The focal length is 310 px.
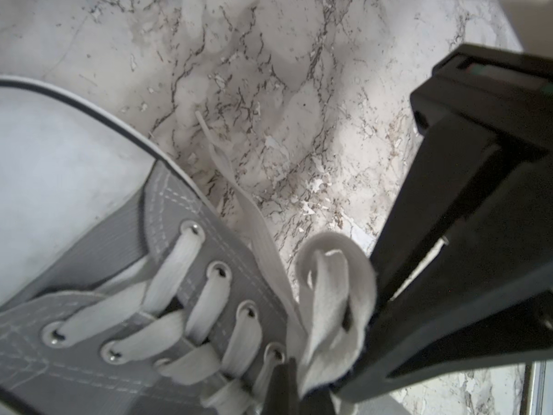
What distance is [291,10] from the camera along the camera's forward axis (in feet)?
0.682

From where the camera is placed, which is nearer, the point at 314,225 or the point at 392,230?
the point at 392,230

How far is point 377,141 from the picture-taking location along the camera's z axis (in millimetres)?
225

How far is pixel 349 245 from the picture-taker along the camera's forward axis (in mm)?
86

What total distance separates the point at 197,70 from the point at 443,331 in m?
0.158

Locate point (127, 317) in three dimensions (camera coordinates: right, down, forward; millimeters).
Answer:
(-43, 30, 93)

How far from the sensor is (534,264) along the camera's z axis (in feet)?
0.198

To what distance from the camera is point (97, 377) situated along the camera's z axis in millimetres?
98

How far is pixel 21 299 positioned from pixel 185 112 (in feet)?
0.335

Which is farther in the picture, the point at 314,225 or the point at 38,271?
the point at 314,225

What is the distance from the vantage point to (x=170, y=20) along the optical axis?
16.4 cm

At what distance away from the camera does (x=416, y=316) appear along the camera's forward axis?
7.4cm

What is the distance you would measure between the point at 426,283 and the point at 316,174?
124 mm

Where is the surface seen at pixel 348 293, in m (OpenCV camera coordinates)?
(0.020, 0.021, 0.082)

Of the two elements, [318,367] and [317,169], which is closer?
[318,367]

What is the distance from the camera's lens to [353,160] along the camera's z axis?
21.0 centimetres

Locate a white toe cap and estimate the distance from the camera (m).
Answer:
[7,206], 0.087 m

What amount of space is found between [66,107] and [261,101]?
0.104 m
